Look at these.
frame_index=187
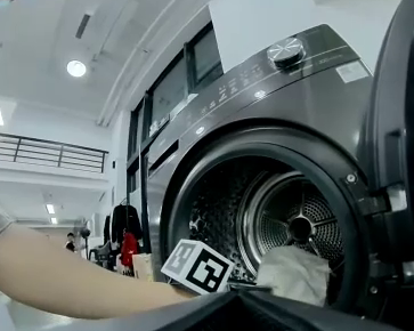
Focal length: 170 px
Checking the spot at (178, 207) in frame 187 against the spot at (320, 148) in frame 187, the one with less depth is the spot at (320, 148) in frame 187.
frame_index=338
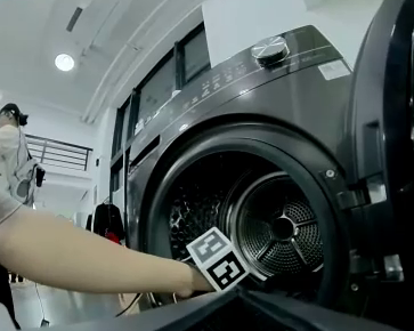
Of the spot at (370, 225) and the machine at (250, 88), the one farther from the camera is the machine at (250, 88).
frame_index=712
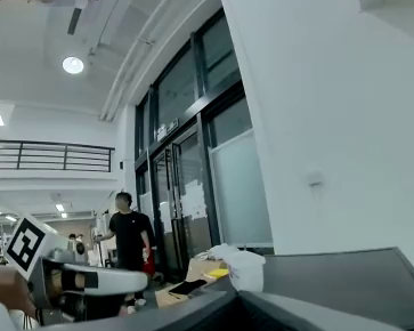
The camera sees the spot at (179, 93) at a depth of 3.18 m.
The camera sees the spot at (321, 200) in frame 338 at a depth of 0.18 m.
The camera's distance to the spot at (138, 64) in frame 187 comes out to 3.88 m.
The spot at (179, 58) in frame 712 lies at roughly 3.41 m from the camera.
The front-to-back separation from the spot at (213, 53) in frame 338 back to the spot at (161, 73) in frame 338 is 1.78 m.
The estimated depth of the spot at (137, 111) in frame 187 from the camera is 4.87 m.
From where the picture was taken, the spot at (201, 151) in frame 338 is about 0.34 m away.
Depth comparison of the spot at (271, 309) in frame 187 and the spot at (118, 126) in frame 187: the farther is the spot at (118, 126) in frame 187.
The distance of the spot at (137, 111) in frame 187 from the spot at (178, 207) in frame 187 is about 5.11 m.
